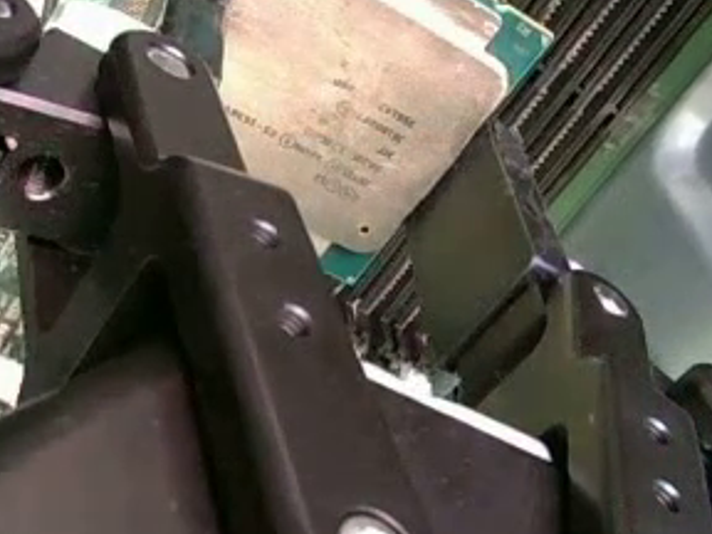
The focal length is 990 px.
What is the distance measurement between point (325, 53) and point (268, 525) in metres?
0.093

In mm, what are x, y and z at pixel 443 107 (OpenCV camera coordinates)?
(13, -25, 153)

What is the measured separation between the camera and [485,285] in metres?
0.141

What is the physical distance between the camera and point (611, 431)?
9.9 centimetres

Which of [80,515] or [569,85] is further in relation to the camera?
[569,85]

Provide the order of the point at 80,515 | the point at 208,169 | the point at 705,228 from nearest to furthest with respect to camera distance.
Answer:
the point at 80,515, the point at 208,169, the point at 705,228

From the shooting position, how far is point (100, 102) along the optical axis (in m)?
0.110

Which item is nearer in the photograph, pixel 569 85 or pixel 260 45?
pixel 260 45

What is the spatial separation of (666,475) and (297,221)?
43 mm

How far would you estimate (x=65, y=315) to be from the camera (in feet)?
0.341

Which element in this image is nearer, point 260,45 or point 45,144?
point 45,144

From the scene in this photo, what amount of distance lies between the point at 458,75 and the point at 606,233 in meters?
0.090

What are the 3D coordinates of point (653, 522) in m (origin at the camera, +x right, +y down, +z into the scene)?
(0.026, 0.023, 0.089)

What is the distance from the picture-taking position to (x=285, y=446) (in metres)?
0.069

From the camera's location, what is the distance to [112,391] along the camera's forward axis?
74 millimetres

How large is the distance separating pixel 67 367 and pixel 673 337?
0.437 feet

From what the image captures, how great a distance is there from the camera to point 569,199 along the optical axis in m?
0.233

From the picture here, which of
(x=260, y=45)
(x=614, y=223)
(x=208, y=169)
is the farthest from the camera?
(x=614, y=223)

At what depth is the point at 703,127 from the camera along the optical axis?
0.219 metres

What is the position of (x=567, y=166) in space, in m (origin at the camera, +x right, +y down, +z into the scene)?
(0.047, -0.023, 0.227)

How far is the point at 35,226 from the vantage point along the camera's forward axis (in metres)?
0.108
